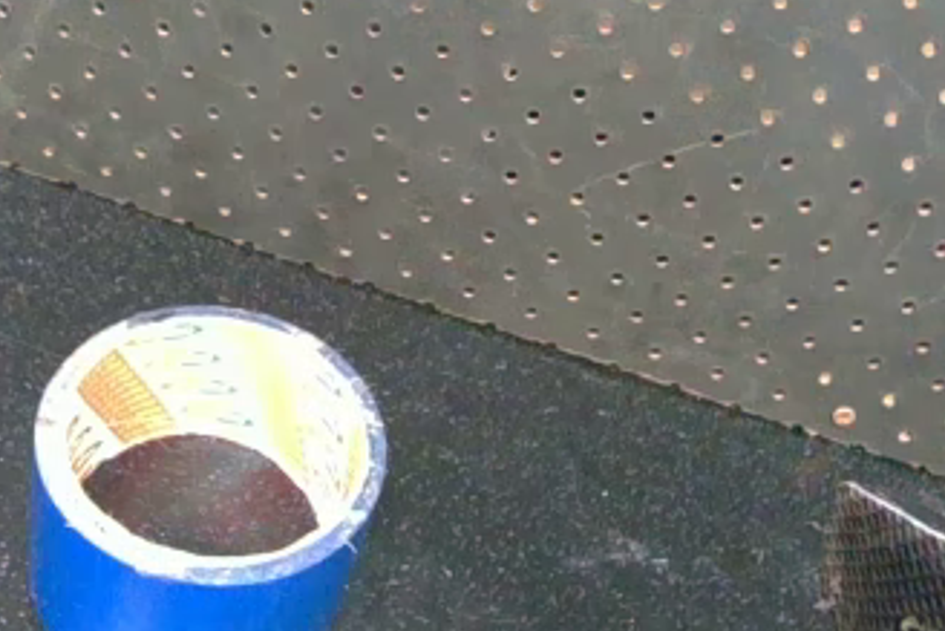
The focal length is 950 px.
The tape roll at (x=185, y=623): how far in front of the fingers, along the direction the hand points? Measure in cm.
Approximately 6.9 cm

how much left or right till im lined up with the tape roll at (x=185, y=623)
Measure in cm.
Left by 4.8 cm

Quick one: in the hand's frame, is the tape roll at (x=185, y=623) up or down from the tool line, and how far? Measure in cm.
Down by 10.9 cm

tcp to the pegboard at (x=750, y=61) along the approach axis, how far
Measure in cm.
Approximately 23.5 cm

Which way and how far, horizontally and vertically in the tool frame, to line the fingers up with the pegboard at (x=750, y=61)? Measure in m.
Right by 0.118 m, down by 0.032 m

